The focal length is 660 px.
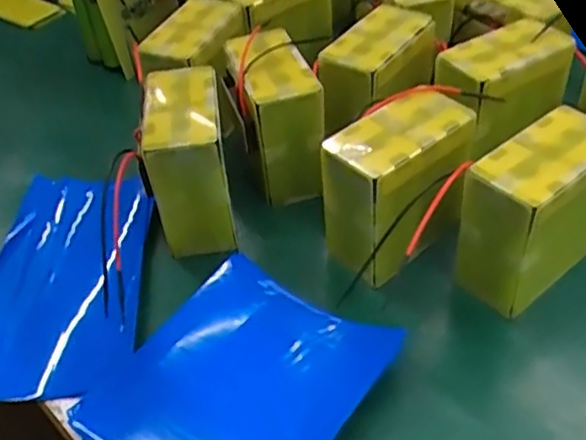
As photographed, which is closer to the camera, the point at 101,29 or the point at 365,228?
the point at 365,228

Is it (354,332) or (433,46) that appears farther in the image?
(433,46)

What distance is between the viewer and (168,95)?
681mm

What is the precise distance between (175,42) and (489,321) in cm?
47.7

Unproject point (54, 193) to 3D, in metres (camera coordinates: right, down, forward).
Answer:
(-0.273, -0.030, 0.765)

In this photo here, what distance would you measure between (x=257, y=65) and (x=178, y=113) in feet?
0.35

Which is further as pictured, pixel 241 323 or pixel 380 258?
pixel 380 258

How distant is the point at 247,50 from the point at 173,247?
0.747ft

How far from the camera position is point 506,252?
57.2cm

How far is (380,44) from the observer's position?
0.73 m

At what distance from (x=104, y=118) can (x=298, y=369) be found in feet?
2.06

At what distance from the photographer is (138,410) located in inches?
21.88

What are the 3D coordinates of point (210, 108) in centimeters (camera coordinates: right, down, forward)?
(-8.4, -11.5, 68.3)

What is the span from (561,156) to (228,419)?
368mm

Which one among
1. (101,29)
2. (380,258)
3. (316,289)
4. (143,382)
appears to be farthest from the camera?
(101,29)

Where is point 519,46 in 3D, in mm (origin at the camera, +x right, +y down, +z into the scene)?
(246, -189, 712)

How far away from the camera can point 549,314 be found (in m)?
0.63

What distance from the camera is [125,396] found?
557 millimetres

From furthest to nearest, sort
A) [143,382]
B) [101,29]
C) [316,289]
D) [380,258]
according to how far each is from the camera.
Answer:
[101,29] > [316,289] > [380,258] > [143,382]

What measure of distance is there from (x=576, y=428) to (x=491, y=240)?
168 mm

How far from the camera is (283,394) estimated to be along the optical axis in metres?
0.57

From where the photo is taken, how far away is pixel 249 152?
0.74 metres

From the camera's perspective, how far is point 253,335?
0.56 m
